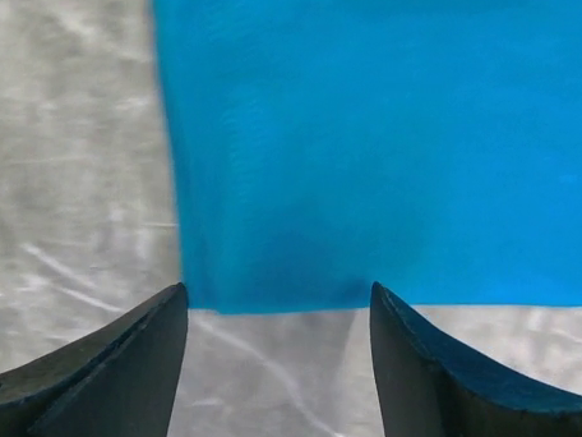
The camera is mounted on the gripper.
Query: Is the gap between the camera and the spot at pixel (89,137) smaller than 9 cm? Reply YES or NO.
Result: NO
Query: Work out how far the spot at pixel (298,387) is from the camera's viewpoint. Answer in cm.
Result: Approx. 17.7 cm
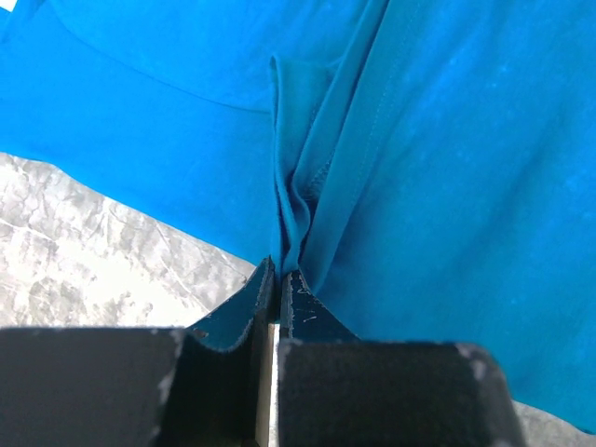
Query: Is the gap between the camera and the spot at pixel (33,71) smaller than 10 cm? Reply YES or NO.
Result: NO
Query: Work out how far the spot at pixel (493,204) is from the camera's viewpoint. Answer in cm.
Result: Approx. 16.8 cm
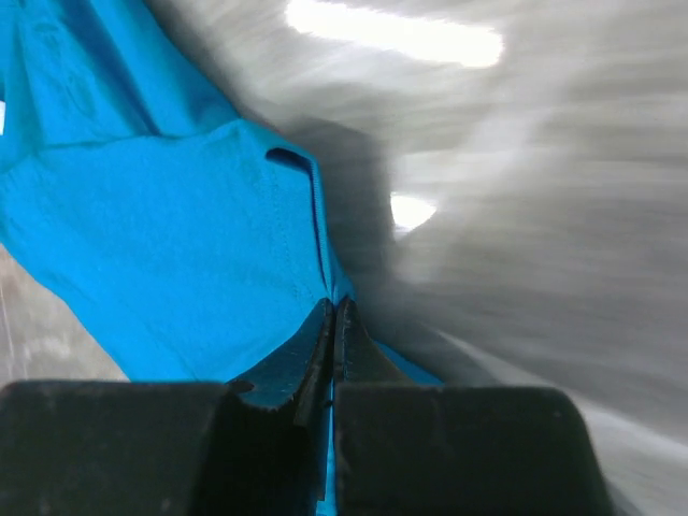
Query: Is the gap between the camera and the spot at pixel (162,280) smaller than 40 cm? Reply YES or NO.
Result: YES
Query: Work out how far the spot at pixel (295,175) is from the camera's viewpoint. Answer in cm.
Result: Approx. 14.8 cm
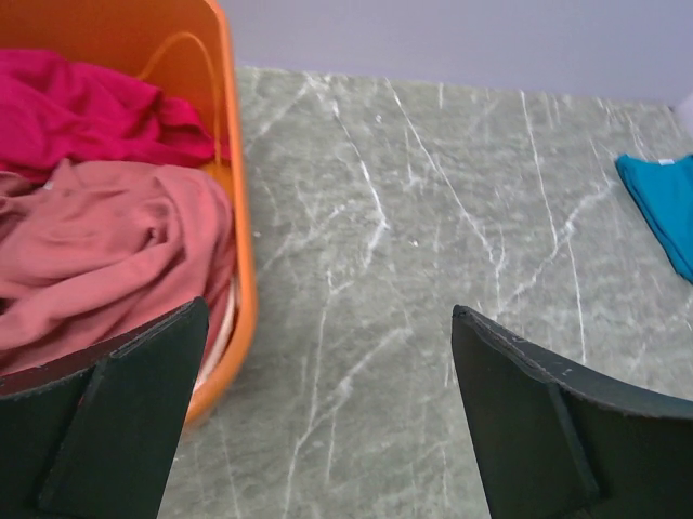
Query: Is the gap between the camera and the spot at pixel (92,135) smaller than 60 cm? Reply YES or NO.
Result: YES
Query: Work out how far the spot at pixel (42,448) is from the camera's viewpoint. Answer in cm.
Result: Approx. 6.9 cm
